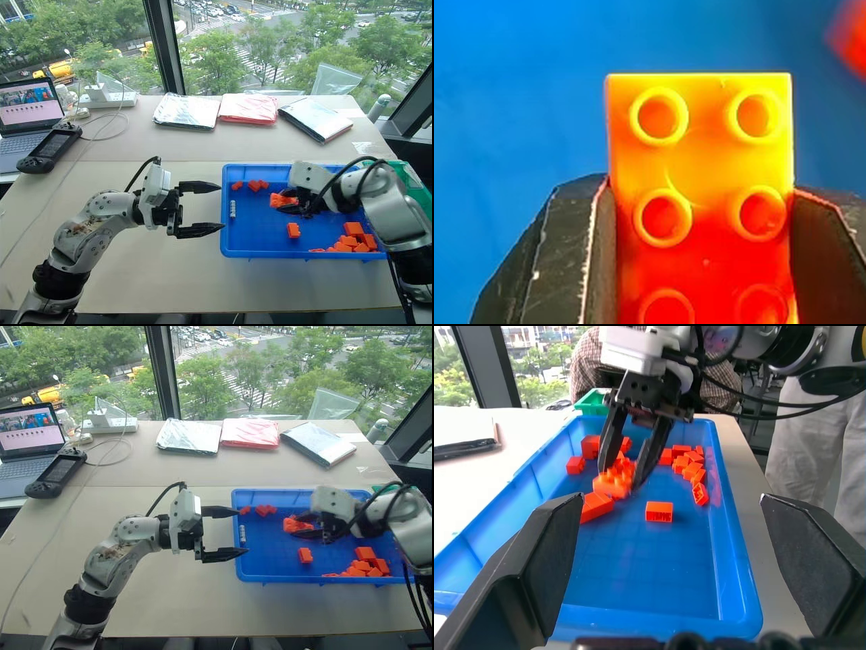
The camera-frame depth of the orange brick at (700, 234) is 0.099 m.
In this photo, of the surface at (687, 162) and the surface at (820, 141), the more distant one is the surface at (820, 141).
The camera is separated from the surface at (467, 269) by 0.161 m.
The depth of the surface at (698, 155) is 0.099 m.
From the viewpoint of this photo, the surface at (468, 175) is 0.166 m away.
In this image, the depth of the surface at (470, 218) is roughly 0.164 m.
